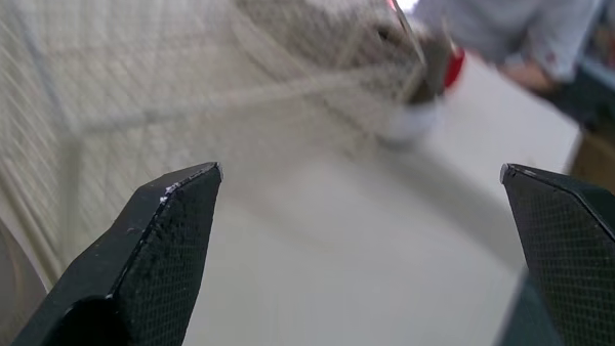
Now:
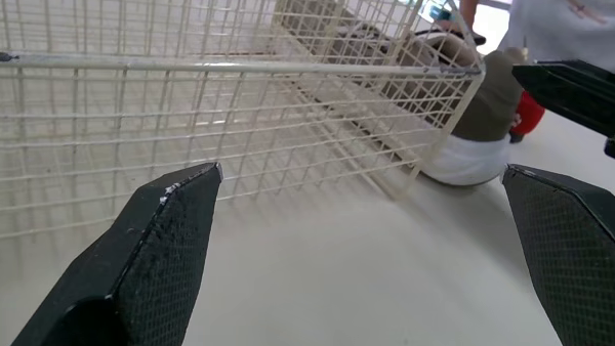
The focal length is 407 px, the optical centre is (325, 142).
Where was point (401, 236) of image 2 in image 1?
[362, 193]
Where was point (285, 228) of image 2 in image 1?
[272, 197]
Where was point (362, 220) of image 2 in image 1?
[330, 183]
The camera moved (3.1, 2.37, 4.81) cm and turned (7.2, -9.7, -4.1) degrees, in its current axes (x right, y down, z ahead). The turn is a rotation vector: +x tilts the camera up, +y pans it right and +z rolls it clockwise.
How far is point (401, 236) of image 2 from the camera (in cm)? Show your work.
Match in image 1: (362, 193)
Lens distortion: small
Without the rotation = (362, 193) rotated by (-7.2, 9.7, 4.1) degrees = (429, 254)
Parallax in x = 429 - 401 = 28 px
Pixels from centre = 429 - 325 = 104 px
Depth = (focal length * move right - pixels from centre * move ahead) / parallax = (407 * 3.1 - 104 * 4.81) / 28 = (1261.7 - 500.24) / 28 = 761.46 / 28 = 27.2 cm
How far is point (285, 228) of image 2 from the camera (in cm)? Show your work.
Match in image 1: (272, 197)
Lens distortion: small
Without the rotation = (272, 197) rotated by (-7.2, 9.7, 4.1) degrees = (335, 248)
Parallax in x = 335 - 285 = 50 px
Pixels from centre = 335 - 325 = 10 px
Depth = (focal length * move right - pixels from centre * move ahead) / parallax = (407 * 3.1 - 10 * 4.81) / 50 = (1261.7 - 48.1) / 50 = 1213.6 / 50 = 24.3 cm
